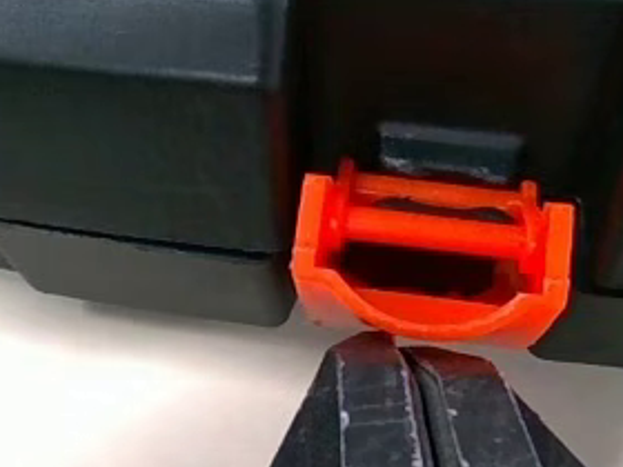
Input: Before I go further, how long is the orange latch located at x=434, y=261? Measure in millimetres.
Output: The longest side of the orange latch located at x=434, y=261 is approximately 24 millimetres.
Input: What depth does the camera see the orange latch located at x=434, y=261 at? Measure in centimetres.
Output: Looking through the camera, the orange latch located at x=434, y=261 is about 8 centimetres away.
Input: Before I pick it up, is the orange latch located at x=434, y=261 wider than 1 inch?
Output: nope
